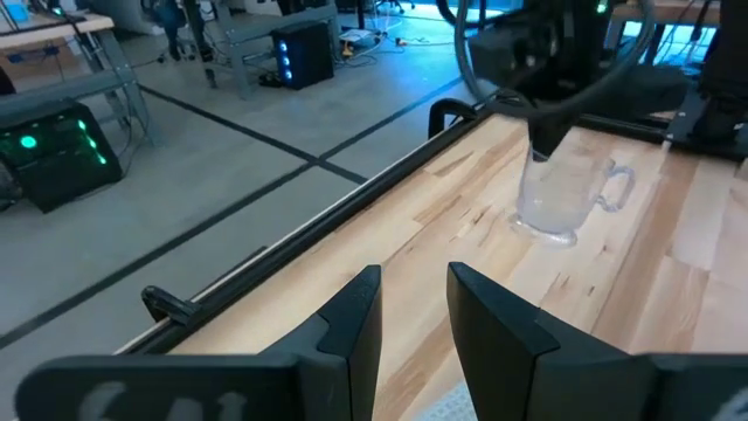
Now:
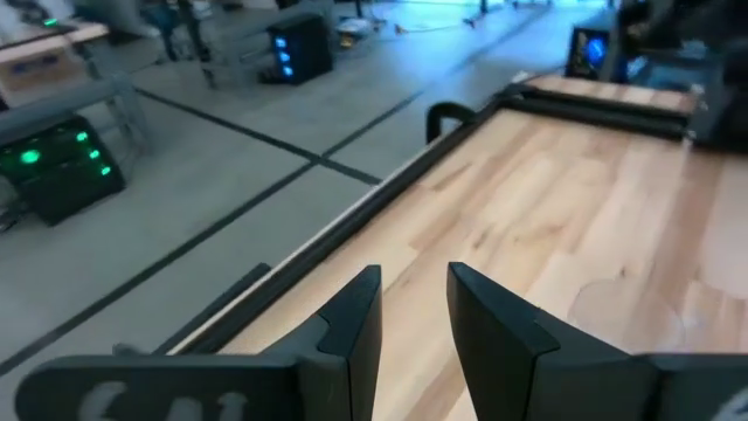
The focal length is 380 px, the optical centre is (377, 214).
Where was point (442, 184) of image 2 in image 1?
[444, 170]
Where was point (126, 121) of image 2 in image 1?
[126, 113]
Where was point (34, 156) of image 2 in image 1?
[33, 141]
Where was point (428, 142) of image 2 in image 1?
[430, 136]
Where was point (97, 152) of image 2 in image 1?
[96, 142]
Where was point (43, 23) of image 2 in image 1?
[52, 12]
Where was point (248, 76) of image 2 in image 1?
[250, 78]
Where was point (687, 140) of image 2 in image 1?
[667, 142]
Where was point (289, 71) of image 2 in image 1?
[290, 76]
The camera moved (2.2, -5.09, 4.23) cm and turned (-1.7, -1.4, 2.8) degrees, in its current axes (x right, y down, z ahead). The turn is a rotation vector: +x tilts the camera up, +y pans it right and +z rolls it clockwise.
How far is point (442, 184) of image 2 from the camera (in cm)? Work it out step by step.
Match in image 1: (444, 170)
Lens distortion: small
Corrected for the turn = (444, 170) rotated by (1.7, 1.4, -2.8) degrees = (451, 155)
Disparity in y = 155 − 184 = -29 px
Pixels from centre = 155 − 214 = -59 px
Depth = (focal length × move down − pixels from centre × move ahead) ÷ disparity = (380 × (-5.09) − (-59) × 4.23) ÷ (-29) = (-1934.2 − (-249.57)) ÷ (-29) = -1684.63 ÷ (-29) = 58.1 cm
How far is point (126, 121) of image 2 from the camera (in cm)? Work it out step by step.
Match in image 1: (126, 113)
Lens distortion: small
Corrected for the turn = (126, 113) rotated by (1.7, 1.4, -2.8) degrees = (132, 115)
Disparity in x = 132 − 126 = 6 px, too small to triangulate
Depth by eye ≈ 262.7 cm
